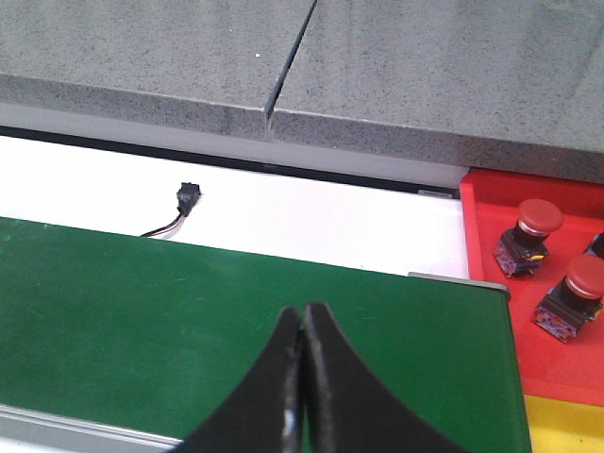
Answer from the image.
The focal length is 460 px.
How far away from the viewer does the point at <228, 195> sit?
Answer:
52.6 cm.
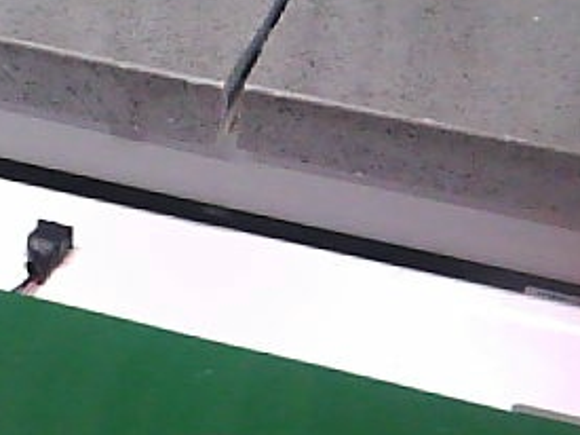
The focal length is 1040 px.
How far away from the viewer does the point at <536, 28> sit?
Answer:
65.0 cm.
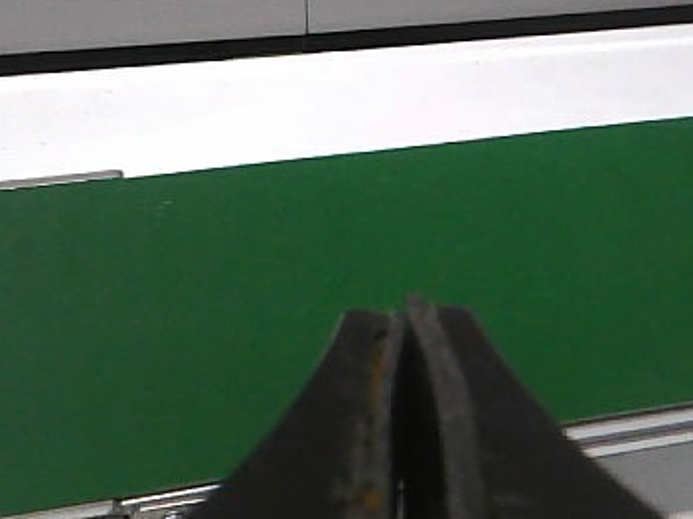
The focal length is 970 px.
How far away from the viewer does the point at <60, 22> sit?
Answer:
56.6 cm.
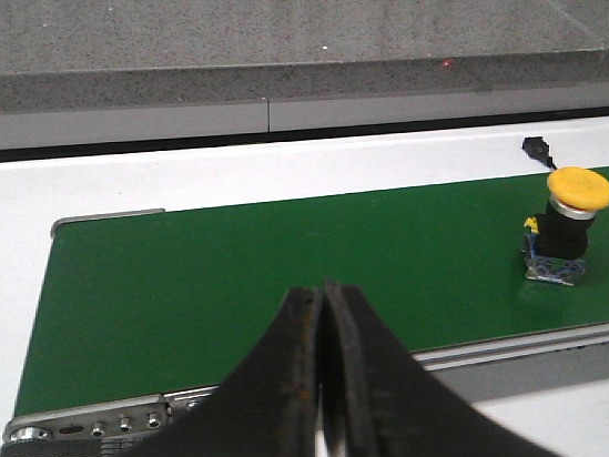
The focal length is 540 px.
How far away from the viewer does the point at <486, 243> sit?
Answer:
39.5 cm.
